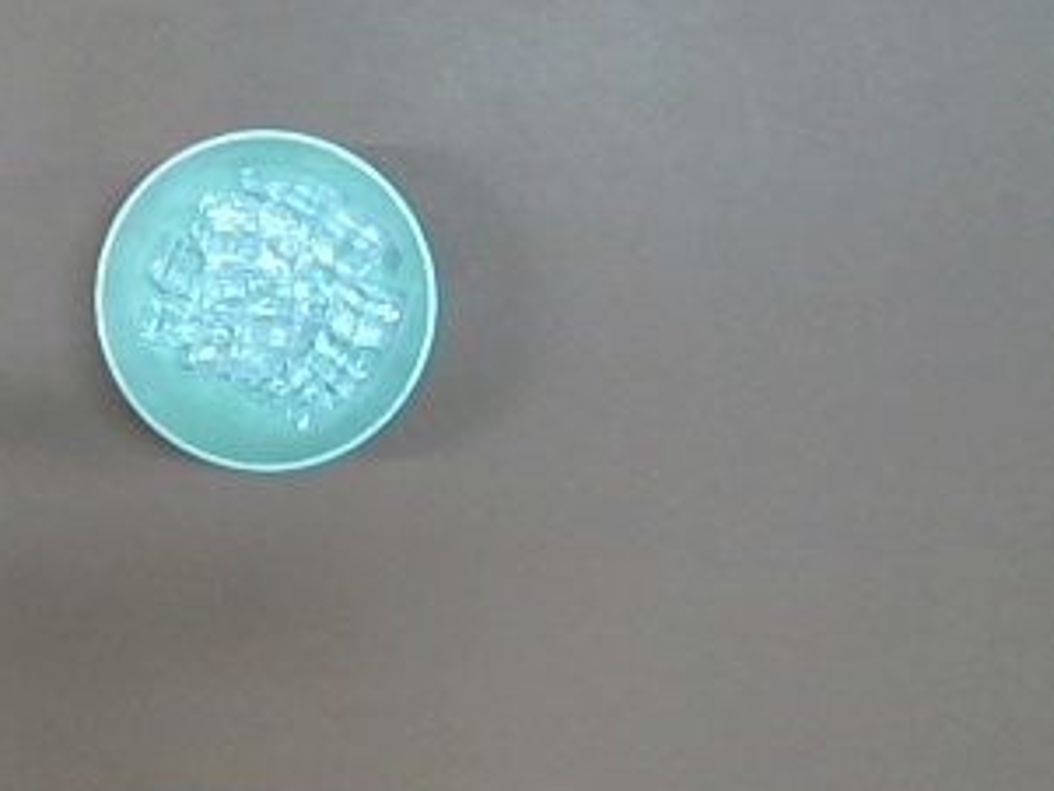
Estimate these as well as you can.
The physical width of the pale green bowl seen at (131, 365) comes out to 14cm.
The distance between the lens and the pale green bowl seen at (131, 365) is 55cm.
